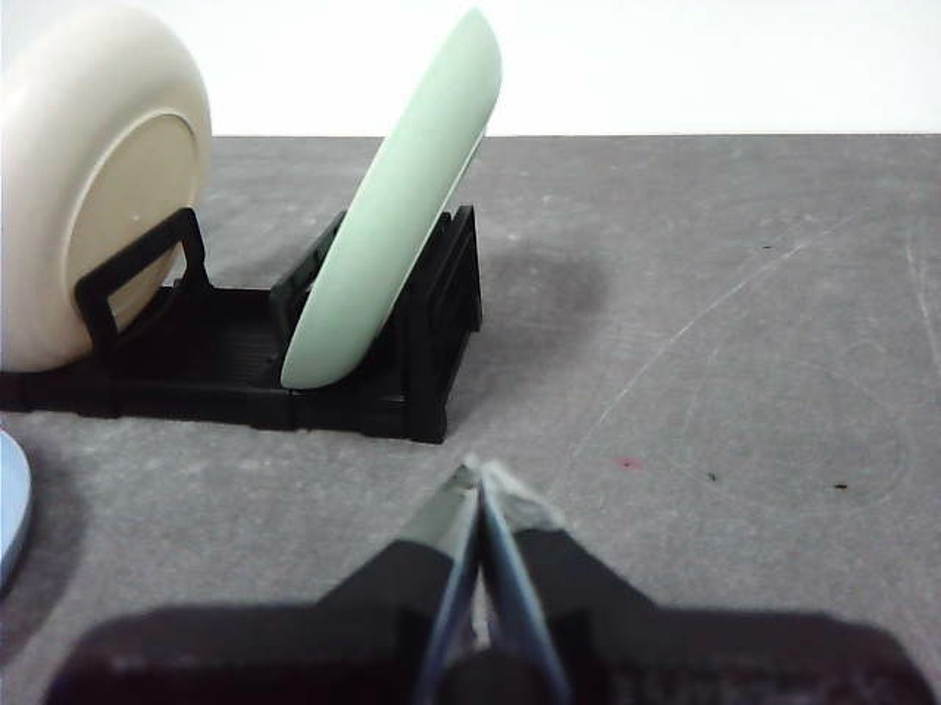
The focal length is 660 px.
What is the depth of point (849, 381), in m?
0.341
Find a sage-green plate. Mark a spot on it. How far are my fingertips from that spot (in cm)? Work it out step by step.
Where the fingertips would meet: pixel (481, 478), depth: about 13.4 cm
Sage-green plate: pixel (419, 162), depth: about 24.0 cm
Ahead = object depth - fingertip depth = 24.0 - 13.4 = 10.6 cm
Right of the fingertips: about -2.2 cm
Down from the fingertips: about -9.4 cm
Total distance = sqrt(ahead^2 + right^2 + down^2) = sqrt(10.6^2 + (-2.2)^2 + (-9.4)^2) = 14.3 cm
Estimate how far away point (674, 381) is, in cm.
35.1
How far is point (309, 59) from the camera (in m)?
0.738
